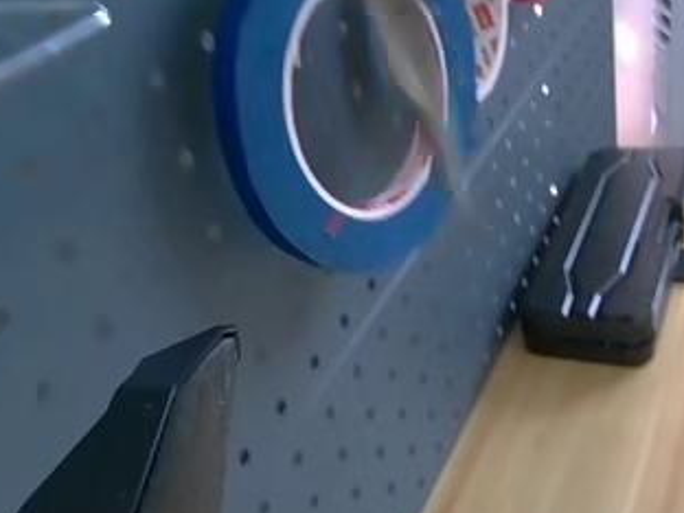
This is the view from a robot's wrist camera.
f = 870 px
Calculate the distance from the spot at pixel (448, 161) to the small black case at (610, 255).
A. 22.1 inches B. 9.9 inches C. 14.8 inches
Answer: B
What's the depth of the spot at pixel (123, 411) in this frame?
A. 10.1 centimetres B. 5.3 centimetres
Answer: A
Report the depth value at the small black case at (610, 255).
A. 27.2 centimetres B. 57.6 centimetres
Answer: B
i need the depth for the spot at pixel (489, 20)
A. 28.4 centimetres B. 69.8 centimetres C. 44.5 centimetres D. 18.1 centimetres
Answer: C
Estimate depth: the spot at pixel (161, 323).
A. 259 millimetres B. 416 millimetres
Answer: A
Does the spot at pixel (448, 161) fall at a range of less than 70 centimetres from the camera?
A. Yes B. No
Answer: A
